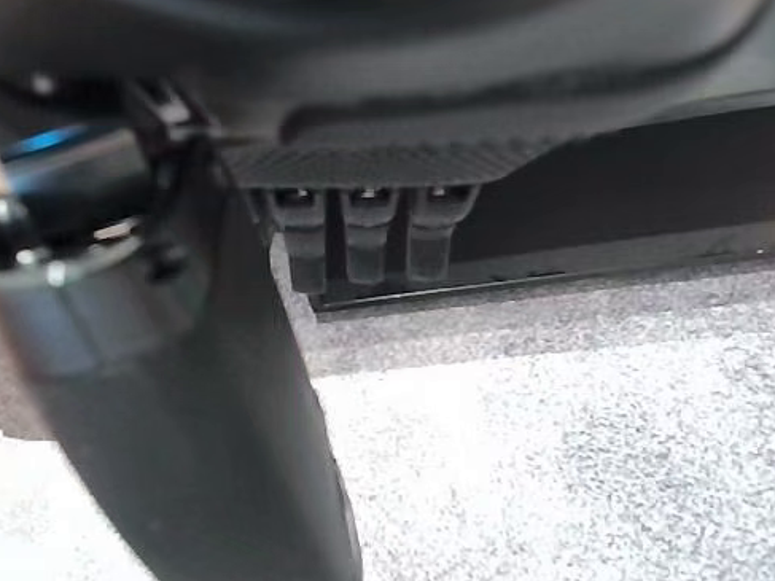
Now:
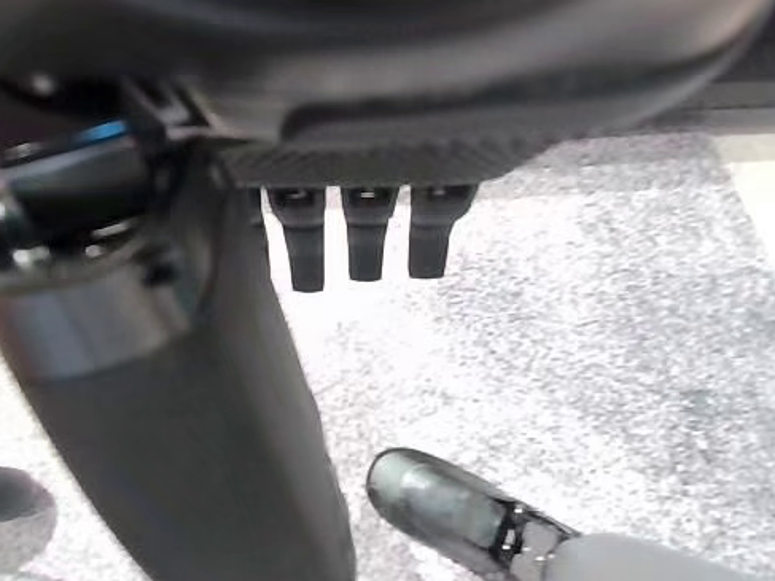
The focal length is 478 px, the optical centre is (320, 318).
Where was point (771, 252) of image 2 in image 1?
out of view
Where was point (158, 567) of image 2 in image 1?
on the gripper
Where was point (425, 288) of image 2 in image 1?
[549, 450]
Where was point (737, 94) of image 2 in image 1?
out of view
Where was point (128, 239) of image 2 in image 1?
on the gripper
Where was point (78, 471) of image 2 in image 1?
on the gripper
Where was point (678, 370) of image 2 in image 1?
out of view
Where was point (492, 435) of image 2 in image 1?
out of view
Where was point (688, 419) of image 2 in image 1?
out of view
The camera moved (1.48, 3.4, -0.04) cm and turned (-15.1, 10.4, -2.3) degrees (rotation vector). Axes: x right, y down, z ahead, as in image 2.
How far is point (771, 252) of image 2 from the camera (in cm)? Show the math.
In image 1: out of view, so can't triangulate
Depth by eye ≈ 46.5 cm
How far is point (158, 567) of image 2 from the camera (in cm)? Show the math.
In image 1: it moves with the camera, so can't triangulate
Depth by eye ≈ 8.4 cm
